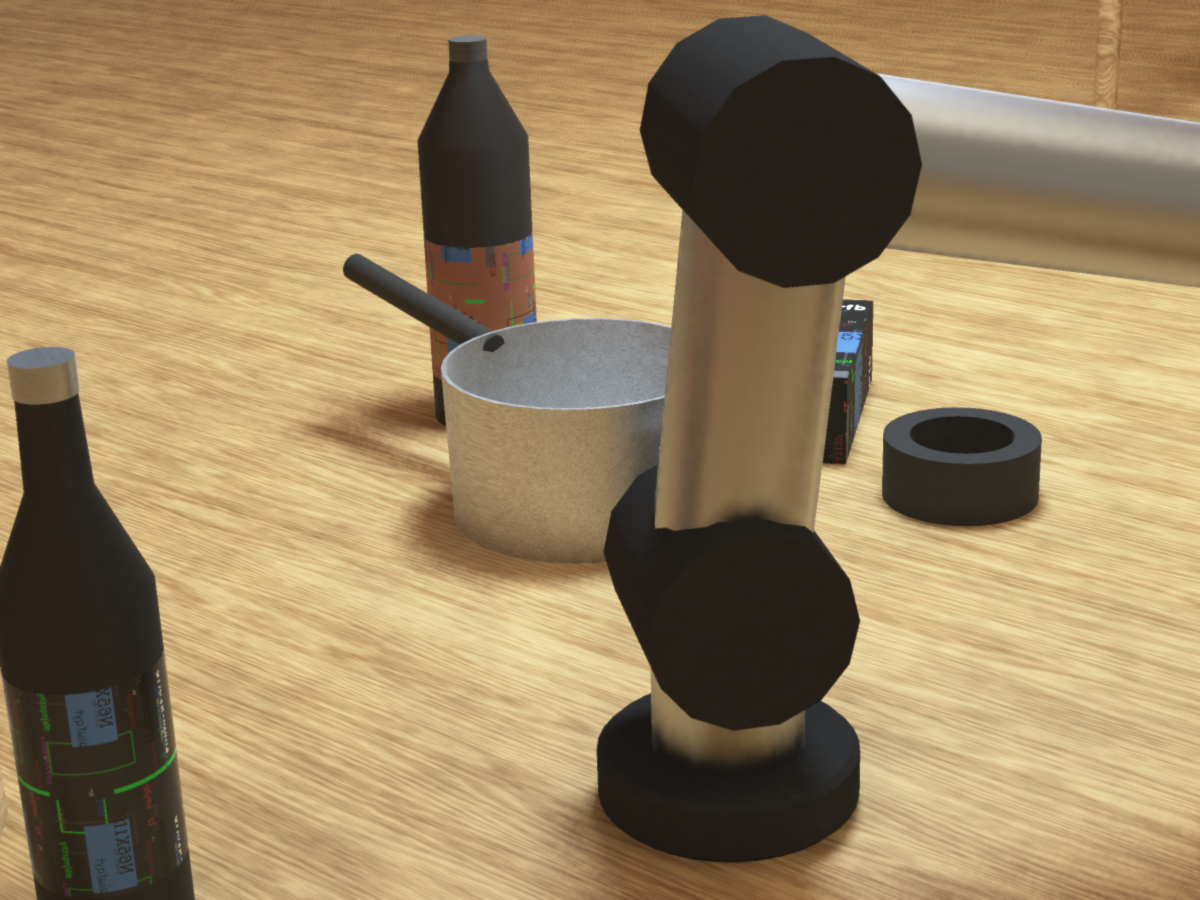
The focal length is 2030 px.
In this image, the depth of the pot at (540, 454) is roughly 54.2 inches.
Straight-line distance, the bottle at (84, 667) to the pot at (540, 454): 19.7 inches.
Seen from the camera, of pixel (154, 195) and the bottle at (84, 667) the further one is pixel (154, 195).
distance from pixel (1083, 266) to pixel (668, 716) is roughly 12.5 inches
The camera depth at pixel (668, 716) is 42.1 inches.
By my estimate, pixel (1160, 121) is 40.2 inches from the camera.
Measured point to point, pixel (154, 195) and pixel (1150, 23) are 66.9 inches apart.
